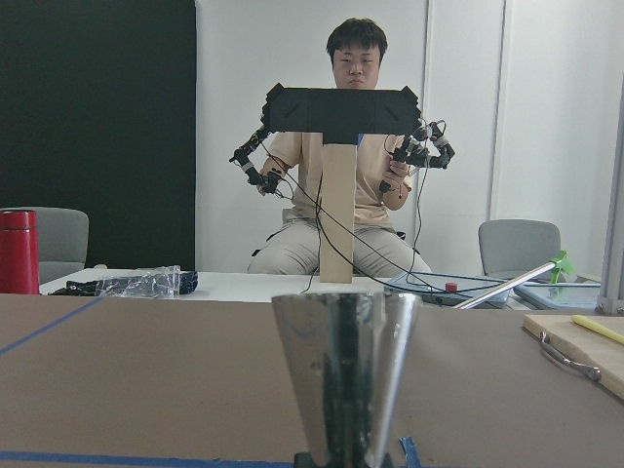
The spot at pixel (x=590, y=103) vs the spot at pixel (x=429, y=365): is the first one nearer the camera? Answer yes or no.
No
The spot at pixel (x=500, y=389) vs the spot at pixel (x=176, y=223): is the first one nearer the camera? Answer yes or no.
Yes
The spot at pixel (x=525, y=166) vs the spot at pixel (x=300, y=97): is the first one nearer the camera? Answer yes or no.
No
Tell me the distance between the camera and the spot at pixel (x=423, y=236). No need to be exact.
About 2.6 meters
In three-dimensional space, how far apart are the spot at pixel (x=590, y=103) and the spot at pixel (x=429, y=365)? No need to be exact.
About 2.7 meters
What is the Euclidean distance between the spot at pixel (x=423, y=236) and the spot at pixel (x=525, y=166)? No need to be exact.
About 0.7 meters
